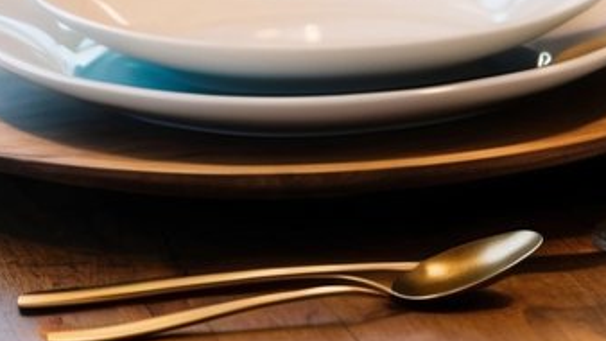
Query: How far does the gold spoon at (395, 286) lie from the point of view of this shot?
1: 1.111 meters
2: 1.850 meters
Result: 1: 1.111 meters
